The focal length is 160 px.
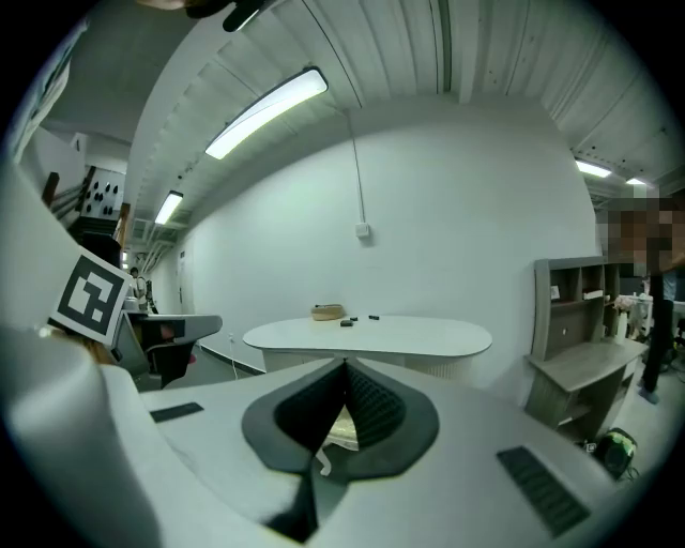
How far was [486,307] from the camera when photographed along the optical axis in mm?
778

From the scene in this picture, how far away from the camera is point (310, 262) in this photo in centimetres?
126.4

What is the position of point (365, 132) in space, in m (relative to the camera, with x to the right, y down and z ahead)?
(0.194, -1.218, 1.109)

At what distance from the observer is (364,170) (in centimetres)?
110.8

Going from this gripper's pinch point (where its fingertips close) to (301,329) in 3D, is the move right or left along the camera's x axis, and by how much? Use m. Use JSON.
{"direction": "left", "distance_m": 0.229}

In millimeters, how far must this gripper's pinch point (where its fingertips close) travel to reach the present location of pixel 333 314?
967

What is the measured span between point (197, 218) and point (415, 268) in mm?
3652

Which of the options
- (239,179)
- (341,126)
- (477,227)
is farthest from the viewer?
(239,179)

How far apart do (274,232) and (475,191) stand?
1.646 meters

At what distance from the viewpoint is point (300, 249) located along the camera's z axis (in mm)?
1312

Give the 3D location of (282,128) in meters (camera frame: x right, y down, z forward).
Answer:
(-0.655, -1.574, 1.330)

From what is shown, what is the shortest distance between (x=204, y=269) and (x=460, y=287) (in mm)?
3135

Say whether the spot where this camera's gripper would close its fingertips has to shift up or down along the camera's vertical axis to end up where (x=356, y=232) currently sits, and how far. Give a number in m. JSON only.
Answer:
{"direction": "up", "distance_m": 0.339}

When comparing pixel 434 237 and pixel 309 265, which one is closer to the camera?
pixel 434 237

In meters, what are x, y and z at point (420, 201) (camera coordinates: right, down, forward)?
(0.509, -0.481, 0.952)

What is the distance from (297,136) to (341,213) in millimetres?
1187

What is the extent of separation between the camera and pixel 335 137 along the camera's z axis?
1220 millimetres

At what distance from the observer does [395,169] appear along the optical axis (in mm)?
1016

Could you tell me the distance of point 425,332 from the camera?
639 mm

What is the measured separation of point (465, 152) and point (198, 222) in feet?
12.614

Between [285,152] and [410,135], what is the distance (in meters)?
1.277

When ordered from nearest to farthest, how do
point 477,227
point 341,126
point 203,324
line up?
point 203,324
point 477,227
point 341,126

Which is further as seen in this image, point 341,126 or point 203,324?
point 341,126

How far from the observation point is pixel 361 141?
3.683 feet

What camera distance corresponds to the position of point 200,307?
2.156m

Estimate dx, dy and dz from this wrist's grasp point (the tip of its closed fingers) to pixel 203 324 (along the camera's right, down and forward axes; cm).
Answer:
(-17.9, 1.4, 6.5)

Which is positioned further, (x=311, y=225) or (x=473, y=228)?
(x=311, y=225)
